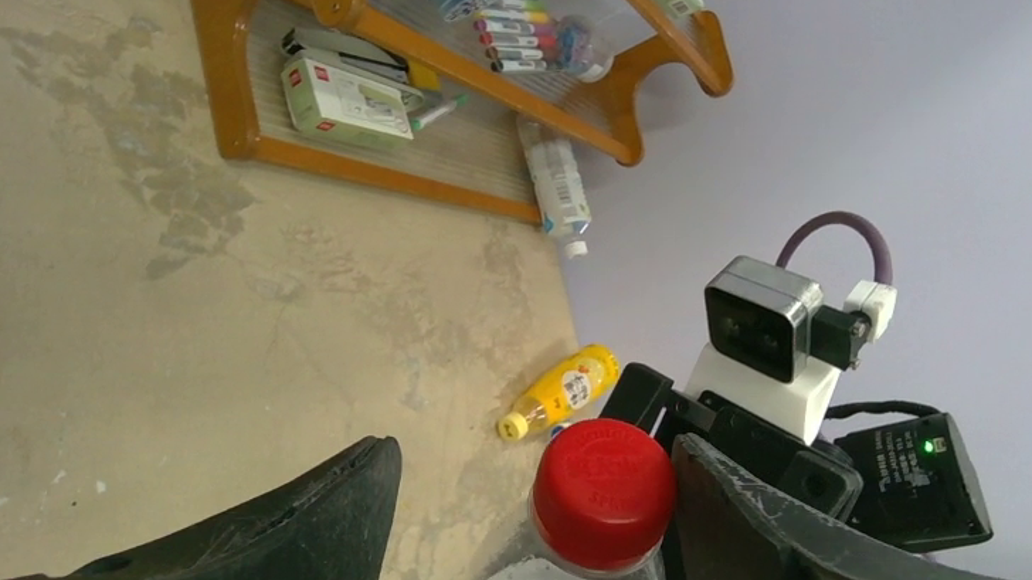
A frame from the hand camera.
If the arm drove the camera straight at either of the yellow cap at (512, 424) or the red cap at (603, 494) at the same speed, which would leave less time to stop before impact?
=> the red cap
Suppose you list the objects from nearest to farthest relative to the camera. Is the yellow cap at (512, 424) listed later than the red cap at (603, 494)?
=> yes
